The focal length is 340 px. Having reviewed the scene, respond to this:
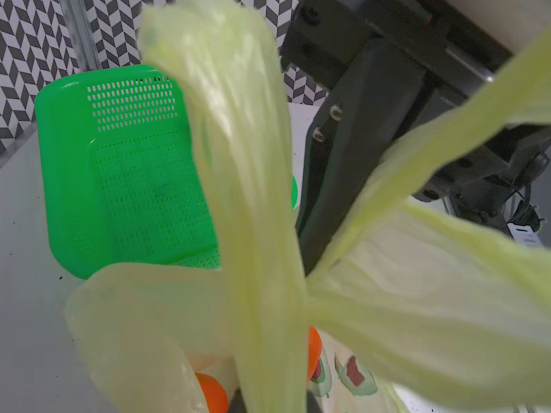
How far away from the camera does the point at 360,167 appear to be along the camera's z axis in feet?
0.364

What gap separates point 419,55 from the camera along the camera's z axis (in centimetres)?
10.5

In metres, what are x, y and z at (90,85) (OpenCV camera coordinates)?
(-0.281, -0.171, 0.496)

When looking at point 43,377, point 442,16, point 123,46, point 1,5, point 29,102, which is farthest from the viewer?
point 123,46

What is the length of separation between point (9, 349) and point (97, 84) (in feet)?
1.168

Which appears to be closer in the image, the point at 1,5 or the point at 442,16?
the point at 442,16

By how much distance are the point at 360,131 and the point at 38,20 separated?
2.231 feet

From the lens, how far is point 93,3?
653 mm

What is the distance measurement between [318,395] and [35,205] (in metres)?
0.440

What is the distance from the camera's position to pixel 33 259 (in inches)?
15.77

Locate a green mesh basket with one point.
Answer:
[133, 167]

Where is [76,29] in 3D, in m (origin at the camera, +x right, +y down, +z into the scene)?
(-0.397, -0.329, 0.653)

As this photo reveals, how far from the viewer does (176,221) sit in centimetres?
45.3

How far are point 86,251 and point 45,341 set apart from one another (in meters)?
0.103

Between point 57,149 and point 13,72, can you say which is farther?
point 13,72

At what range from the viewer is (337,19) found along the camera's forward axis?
0.357ft

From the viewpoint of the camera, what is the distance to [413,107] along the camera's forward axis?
111 millimetres

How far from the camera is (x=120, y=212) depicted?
453mm
